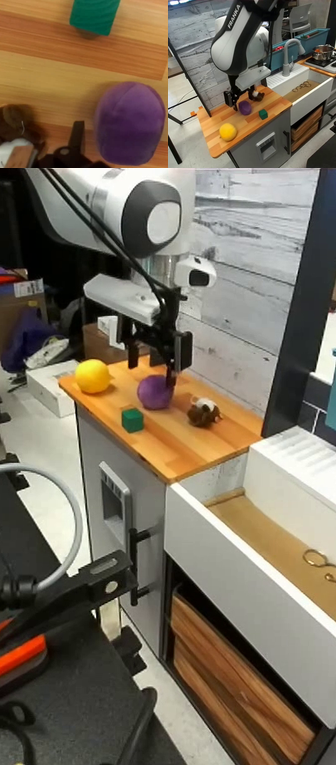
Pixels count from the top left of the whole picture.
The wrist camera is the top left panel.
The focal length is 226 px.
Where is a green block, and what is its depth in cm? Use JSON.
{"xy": [95, 13], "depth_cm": 15.6}
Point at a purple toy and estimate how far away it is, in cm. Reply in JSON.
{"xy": [129, 124], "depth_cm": 17.3}
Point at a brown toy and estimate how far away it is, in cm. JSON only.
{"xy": [0, 125], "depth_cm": 19.1}
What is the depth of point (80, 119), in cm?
22.2
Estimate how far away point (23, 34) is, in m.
0.189
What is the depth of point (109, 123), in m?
0.173
